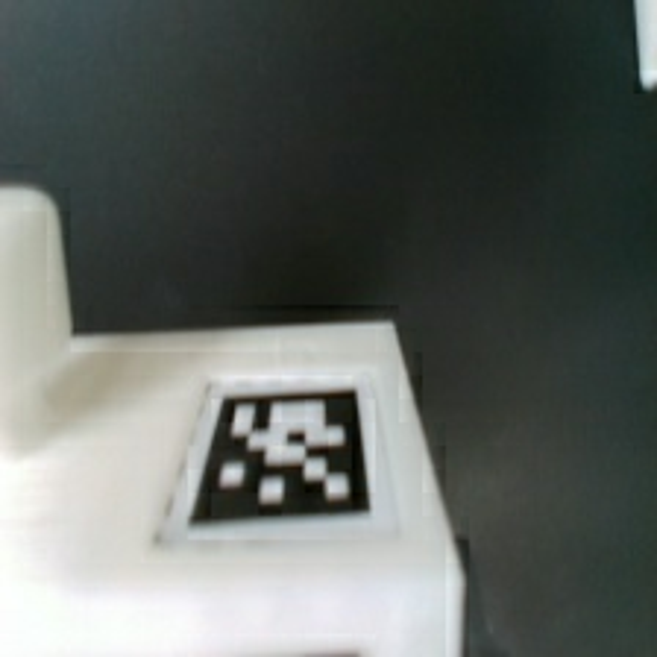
Between the spot at (605, 174) and the spot at (438, 183), what's the distance? Report lengths in centimeters. Use a full sentence.
The straight-line distance between the spot at (605, 174) and the spot at (438, 183) is 4.0 centimeters.
Based on this photo, what's the distance between the spot at (585, 541) and the spot at (599, 186)? Report lengths in centimeters. Reply in plain English.
Straight-line distance, the spot at (585, 541) to the spot at (599, 186): 5.4 centimeters.
Give an estimate of the distance between the spot at (312, 230) and the spot at (576, 60). Report lengths in centimeters. Use a full sentence.
A straight line from the spot at (312, 230) to the spot at (576, 60) would be 6.4 centimeters long.
Distance of the spot at (338, 221) from the lens? Report lengths in centimeters. Use a full sentence.
The camera sees the spot at (338, 221) at a depth of 11.1 centimeters.
what depth is the spot at (438, 183) at
Report lengths in centimeters. Use a full sentence.
The spot at (438, 183) is at a depth of 11.0 centimeters.
